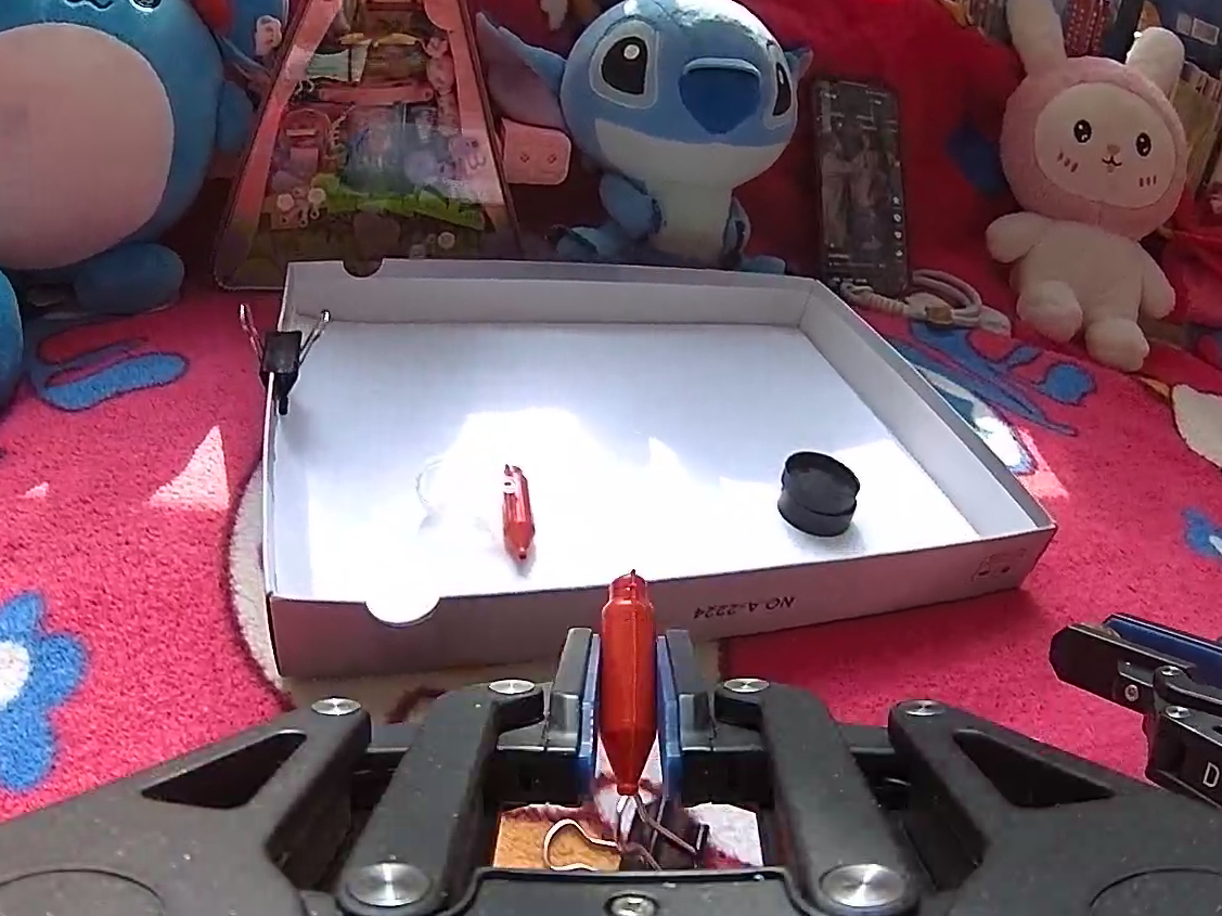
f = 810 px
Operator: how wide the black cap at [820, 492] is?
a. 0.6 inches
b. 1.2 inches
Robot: b
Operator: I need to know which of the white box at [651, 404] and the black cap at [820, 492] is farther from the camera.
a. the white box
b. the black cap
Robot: a
